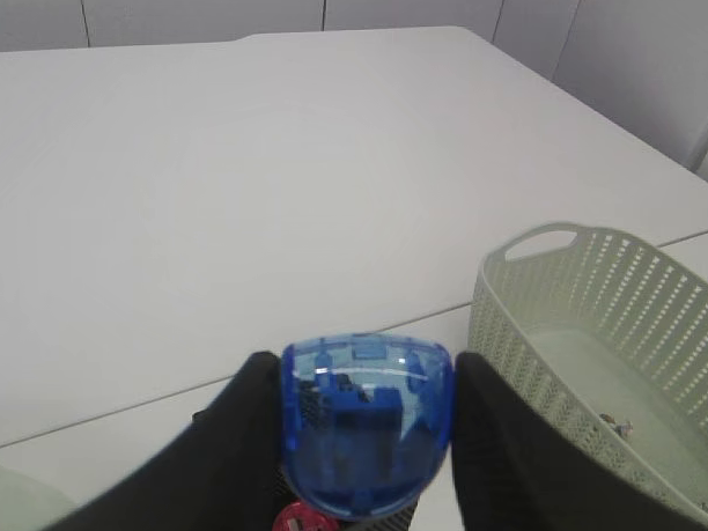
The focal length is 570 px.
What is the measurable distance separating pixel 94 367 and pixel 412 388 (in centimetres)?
33.4

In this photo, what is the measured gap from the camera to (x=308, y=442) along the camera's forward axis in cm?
11.3

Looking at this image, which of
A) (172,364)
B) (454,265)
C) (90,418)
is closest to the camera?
(90,418)

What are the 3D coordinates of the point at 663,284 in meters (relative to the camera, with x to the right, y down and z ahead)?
(0.220, 0.013, 0.408)

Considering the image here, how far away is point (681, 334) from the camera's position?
403 millimetres

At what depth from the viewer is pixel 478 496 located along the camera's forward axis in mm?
97

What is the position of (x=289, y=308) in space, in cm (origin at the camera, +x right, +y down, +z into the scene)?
(-5.1, 3.4, 44.9)

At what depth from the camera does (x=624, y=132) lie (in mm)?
772

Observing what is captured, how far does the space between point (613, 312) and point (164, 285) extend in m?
0.349

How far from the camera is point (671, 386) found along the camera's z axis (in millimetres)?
413

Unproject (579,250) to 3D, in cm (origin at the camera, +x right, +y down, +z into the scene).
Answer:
(16.8, -1.1, 42.6)

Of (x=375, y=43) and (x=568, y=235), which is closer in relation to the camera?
(x=568, y=235)

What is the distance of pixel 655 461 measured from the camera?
0.382 m

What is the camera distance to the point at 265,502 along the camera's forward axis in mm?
104

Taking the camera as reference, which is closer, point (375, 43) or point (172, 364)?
point (172, 364)

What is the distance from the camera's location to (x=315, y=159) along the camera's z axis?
0.623 metres

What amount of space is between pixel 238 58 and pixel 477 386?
79.2 centimetres

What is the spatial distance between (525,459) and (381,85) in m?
0.768

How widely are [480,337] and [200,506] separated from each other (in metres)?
0.321

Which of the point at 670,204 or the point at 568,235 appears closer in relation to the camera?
the point at 568,235

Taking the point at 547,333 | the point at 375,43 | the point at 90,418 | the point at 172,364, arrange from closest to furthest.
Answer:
1. the point at 90,418
2. the point at 172,364
3. the point at 547,333
4. the point at 375,43

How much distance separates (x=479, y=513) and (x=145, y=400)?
0.320 metres

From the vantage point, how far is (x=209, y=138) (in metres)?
0.630
